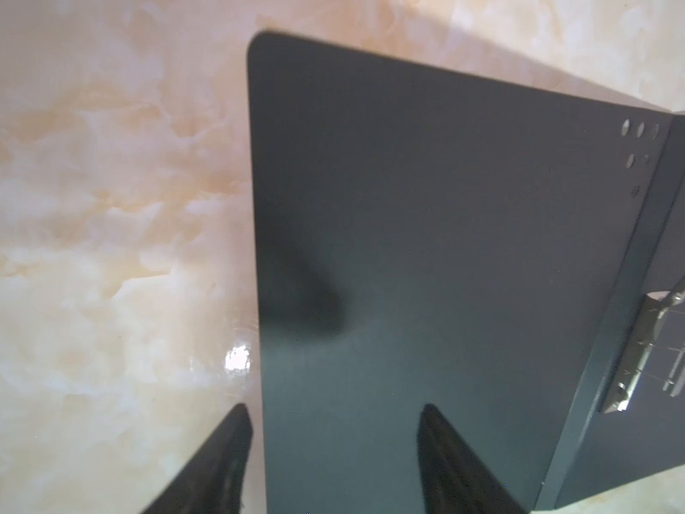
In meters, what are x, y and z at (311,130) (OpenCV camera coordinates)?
(-0.013, -0.048, 0.116)

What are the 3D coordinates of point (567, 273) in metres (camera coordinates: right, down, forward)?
(0.133, 0.009, 0.174)

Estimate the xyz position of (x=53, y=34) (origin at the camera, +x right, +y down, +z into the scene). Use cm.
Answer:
(-9.4, -6.7, 9.0)

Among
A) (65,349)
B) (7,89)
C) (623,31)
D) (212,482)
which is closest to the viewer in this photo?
(212,482)

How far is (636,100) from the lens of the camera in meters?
0.157

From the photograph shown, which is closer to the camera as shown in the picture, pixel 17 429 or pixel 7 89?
pixel 7 89

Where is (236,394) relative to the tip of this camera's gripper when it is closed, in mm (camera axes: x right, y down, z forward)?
(-52, 16, 55)

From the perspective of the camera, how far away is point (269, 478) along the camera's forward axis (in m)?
0.170

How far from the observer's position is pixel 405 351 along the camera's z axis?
156 millimetres

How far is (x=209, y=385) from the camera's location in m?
0.143

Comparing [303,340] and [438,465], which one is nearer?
[438,465]

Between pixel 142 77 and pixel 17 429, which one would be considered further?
pixel 17 429

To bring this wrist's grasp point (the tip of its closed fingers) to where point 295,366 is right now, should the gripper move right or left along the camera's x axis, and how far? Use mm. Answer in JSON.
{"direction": "left", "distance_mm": 21}

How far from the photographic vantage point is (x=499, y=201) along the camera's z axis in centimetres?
14.4

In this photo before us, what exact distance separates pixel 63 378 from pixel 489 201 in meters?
0.210

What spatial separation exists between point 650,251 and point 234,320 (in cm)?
25.8

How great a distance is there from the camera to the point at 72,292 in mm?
114

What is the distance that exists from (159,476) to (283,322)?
4.24 inches

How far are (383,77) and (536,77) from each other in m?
0.077

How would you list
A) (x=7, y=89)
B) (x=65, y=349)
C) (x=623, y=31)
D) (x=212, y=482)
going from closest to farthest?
(x=212, y=482), (x=7, y=89), (x=65, y=349), (x=623, y=31)

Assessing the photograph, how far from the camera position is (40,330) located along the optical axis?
115mm

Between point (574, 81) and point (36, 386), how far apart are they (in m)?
0.282

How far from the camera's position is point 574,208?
16.2 centimetres

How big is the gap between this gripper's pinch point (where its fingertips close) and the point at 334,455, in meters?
0.099

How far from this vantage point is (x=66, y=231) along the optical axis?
0.107 meters

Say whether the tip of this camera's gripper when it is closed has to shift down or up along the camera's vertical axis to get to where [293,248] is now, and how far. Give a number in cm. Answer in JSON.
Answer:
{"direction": "up", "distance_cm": 5.4}

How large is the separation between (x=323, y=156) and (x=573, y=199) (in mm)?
138
